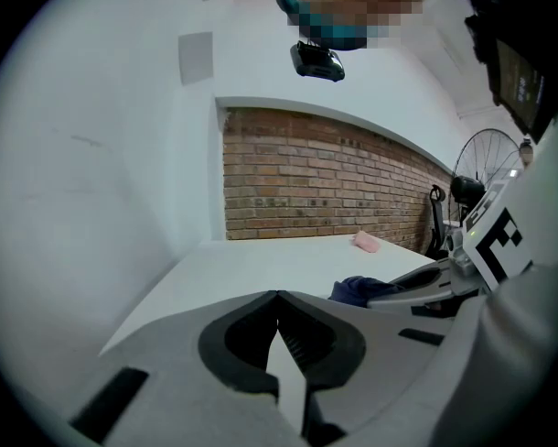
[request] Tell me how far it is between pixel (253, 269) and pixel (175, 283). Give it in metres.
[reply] Roughly 0.187 m
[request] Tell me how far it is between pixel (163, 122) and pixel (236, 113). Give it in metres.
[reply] Roughly 0.433 m
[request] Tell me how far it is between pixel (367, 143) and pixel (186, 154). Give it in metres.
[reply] Roughly 1.116 m
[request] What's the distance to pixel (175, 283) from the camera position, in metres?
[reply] Roughly 0.246 m
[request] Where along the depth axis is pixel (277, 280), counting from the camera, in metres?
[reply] Roughly 0.288 m
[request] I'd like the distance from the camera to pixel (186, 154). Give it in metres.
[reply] Roughly 0.447 m
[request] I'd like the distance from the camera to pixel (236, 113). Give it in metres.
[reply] Roughly 0.634 m
